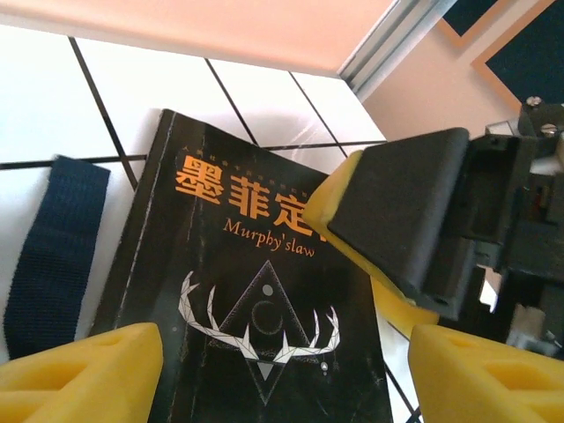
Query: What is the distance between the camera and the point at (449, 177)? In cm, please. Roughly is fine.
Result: 11
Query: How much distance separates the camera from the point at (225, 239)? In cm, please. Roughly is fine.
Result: 18
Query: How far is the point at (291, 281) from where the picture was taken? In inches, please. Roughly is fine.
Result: 7
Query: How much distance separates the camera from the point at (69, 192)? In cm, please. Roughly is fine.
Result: 16
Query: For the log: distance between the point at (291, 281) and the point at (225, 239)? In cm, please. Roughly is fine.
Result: 4
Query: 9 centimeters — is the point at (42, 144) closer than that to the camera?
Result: No
